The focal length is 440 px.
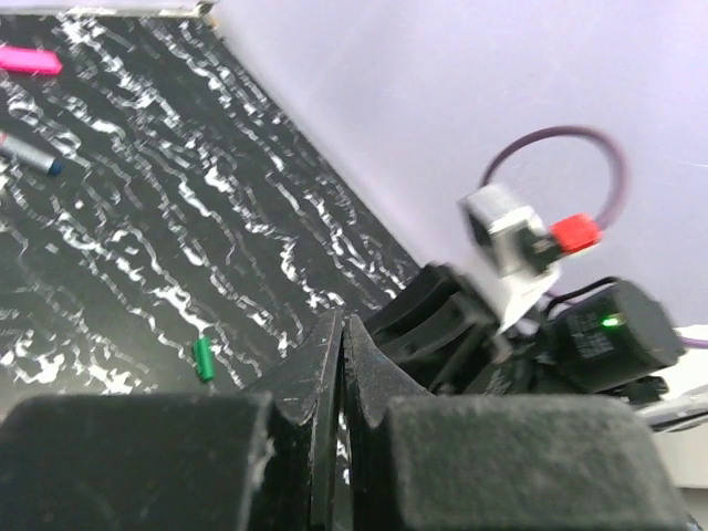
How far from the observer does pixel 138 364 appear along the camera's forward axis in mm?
389

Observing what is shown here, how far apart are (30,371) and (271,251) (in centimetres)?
28.9

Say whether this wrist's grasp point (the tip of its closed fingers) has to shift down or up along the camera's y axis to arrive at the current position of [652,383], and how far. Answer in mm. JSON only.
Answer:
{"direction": "down", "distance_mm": 68}

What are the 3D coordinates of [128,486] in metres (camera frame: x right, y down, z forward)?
(-0.015, 0.015, 0.030)

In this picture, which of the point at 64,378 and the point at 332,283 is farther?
the point at 332,283

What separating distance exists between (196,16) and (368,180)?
408mm

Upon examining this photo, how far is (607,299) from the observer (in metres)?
0.255

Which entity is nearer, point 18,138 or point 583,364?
point 583,364

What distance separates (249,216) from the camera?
56.9 cm

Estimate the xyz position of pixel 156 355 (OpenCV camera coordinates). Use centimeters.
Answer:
(-17.7, 8.1, 40.2)

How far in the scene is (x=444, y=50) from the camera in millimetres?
636

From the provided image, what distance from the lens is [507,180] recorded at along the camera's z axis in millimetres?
671

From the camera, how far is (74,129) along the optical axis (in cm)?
47.4

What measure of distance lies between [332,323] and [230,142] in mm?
551

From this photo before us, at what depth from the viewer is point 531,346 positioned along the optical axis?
28.7 cm

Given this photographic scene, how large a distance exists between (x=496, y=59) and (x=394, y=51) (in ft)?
0.507

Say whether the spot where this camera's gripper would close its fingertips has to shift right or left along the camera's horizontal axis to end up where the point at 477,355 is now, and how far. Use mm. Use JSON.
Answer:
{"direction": "right", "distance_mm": 76}

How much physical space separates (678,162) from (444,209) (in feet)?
1.070

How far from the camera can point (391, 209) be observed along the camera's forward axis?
0.780 metres

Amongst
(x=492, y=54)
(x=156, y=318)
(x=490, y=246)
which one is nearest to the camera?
(x=490, y=246)

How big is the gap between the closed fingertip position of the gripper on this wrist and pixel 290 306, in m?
0.389

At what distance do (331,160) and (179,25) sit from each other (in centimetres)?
32.2

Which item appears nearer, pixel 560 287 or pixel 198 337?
pixel 198 337

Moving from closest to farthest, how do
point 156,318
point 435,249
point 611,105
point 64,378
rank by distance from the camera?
point 64,378 → point 156,318 → point 611,105 → point 435,249

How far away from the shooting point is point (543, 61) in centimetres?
58.6

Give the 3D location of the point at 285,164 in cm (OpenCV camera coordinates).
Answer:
(-9.3, -16.1, 67.2)

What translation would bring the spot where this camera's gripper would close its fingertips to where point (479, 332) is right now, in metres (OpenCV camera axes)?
(0.074, 0.016, 0.086)
